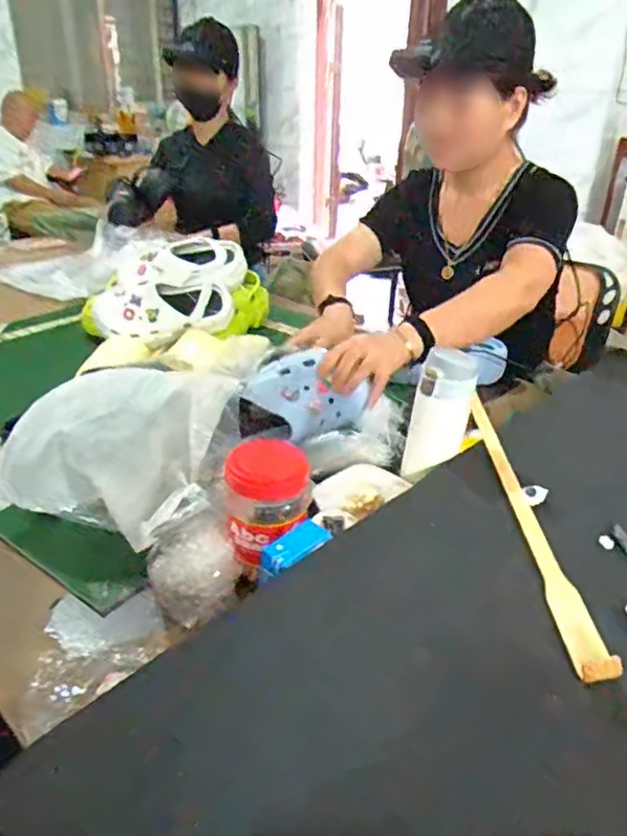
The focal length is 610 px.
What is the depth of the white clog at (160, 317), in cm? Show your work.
Opposite edges: (89, 313), (233, 313)
True size ≈ 27.3 cm
Apparent size = 233 − 89 = 144 px
Depth = focal length × true size ÷ apparent size = 610 × 27.3 ÷ 144 = 115.6 cm
